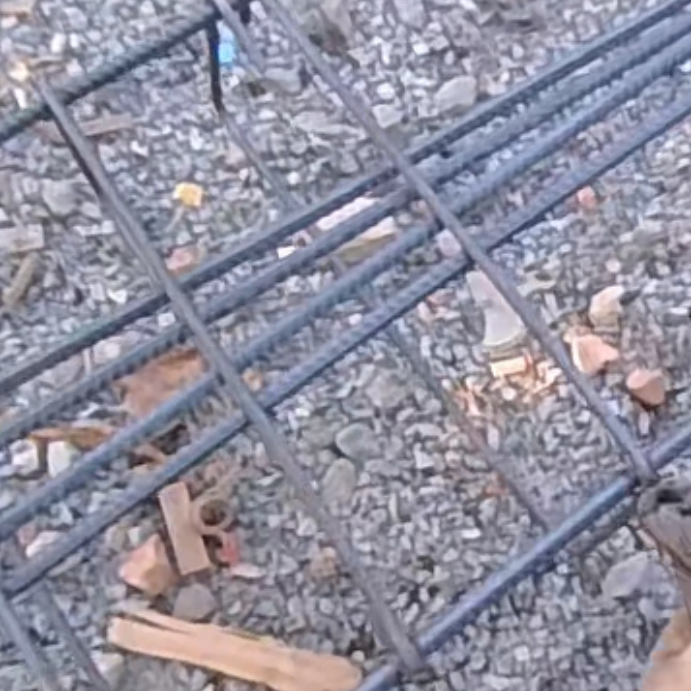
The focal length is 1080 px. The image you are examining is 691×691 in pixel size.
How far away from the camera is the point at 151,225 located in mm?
729

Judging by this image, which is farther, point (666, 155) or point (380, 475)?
point (666, 155)

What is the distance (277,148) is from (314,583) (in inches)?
11.75

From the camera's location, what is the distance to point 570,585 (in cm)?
65.6

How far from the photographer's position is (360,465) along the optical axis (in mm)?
672

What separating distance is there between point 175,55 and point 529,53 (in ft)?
0.839

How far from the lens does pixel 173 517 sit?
0.639 metres

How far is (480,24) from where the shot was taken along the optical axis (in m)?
0.784

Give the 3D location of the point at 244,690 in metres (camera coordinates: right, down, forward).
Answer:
(-0.058, 0.199, 0.623)

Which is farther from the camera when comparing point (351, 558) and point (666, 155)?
point (666, 155)

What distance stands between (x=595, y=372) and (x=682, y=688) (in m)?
0.319

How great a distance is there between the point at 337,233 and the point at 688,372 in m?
0.302

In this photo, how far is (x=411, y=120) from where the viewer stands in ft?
2.468

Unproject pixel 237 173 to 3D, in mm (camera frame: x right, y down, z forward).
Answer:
(-74, -118, 741)

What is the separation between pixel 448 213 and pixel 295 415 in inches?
8.38

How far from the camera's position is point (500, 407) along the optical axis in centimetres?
68.8

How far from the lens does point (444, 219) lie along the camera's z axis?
0.514 metres

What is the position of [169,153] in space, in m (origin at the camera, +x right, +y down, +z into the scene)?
(-0.121, -0.132, 0.744)

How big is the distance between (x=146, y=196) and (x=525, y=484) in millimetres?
317

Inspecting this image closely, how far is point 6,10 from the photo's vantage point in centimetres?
77.1
